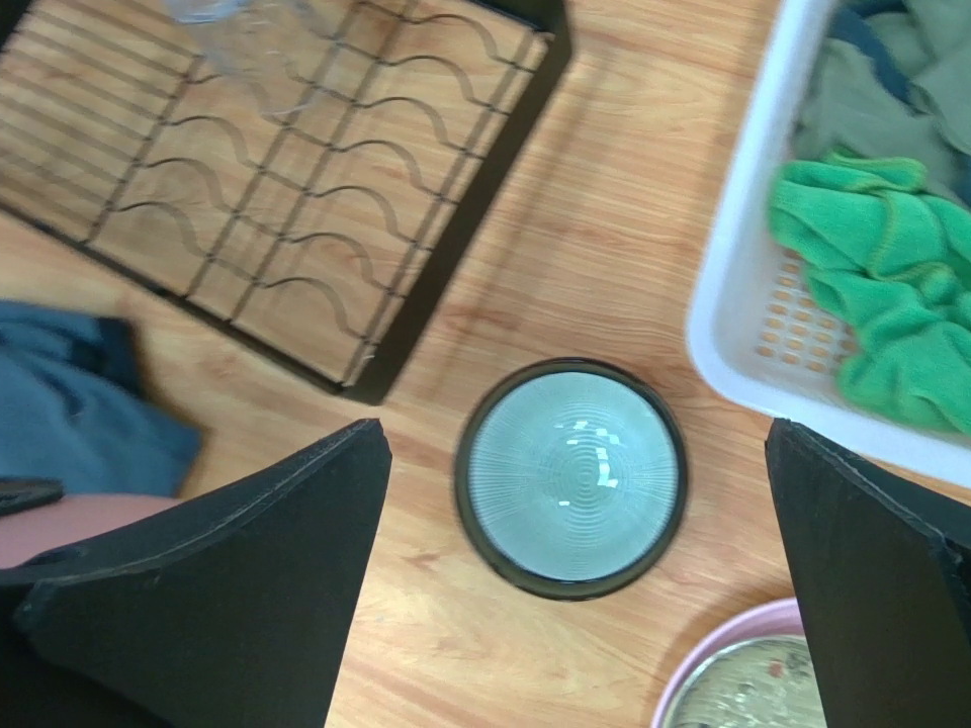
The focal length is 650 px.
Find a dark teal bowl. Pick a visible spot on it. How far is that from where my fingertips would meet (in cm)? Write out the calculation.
Where the fingertips would meet: at (574, 436), depth ≈ 14.9 cm
Dark teal bowl: at (570, 475), depth ≈ 38.4 cm
Forward = object depth - fingertip depth = 38.4 - 14.9 = 23.5 cm
Right of the fingertips ≈ -0.3 cm
Down from the fingertips ≈ 5.0 cm
Total distance = √(forward² + right² + down²) = √(23.5² + (-0.3)² + 5.0²) = 24.0 cm
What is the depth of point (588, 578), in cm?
34.0
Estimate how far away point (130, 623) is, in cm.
6.5
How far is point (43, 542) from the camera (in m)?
0.212
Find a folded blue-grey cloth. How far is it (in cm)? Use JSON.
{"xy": [46, 395], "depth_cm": 42.2}
